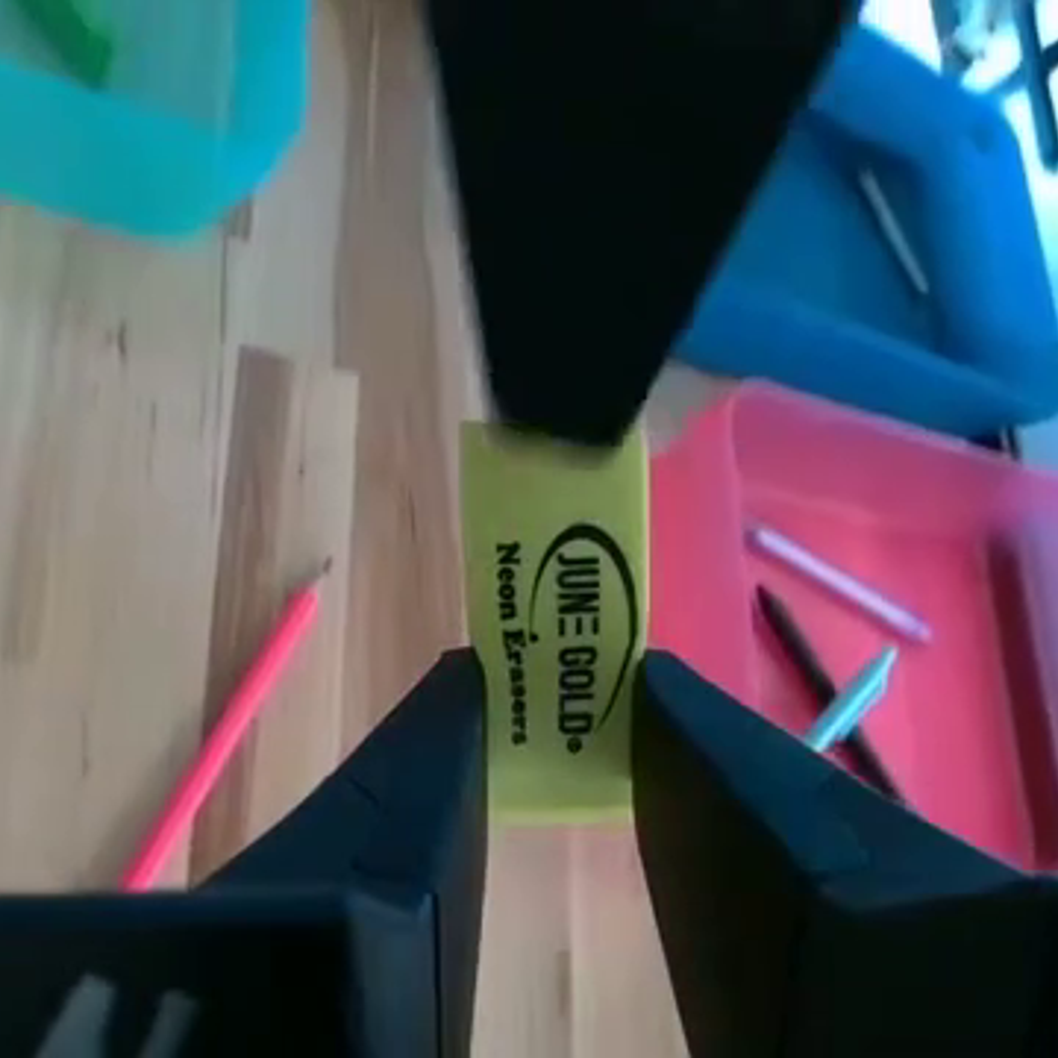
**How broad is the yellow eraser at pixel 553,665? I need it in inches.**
0.7 inches

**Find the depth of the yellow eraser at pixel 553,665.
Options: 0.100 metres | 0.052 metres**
0.100 metres

